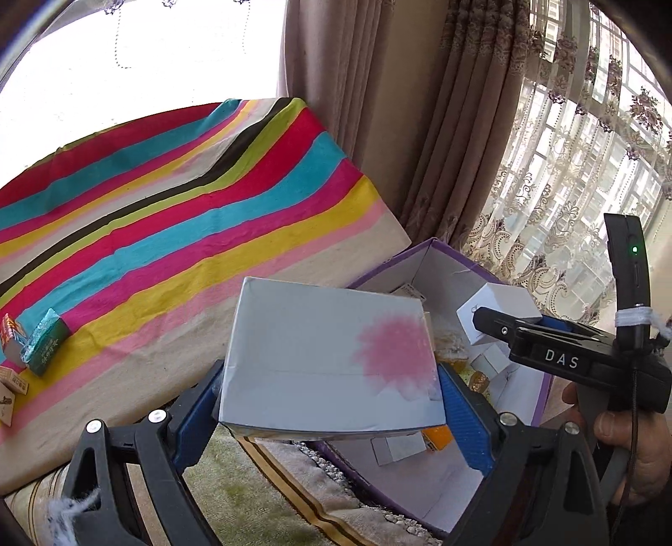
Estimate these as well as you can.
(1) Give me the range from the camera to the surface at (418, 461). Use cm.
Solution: It's 23.9 cm away.
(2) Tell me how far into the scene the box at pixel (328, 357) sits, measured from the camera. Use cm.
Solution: That's 9.5 cm.
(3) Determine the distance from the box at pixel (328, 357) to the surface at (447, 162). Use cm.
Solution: approx 91.4 cm
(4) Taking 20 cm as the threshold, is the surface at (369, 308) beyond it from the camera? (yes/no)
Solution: no
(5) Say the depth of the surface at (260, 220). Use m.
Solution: It's about 0.337 m away.
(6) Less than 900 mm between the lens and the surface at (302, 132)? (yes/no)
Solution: yes
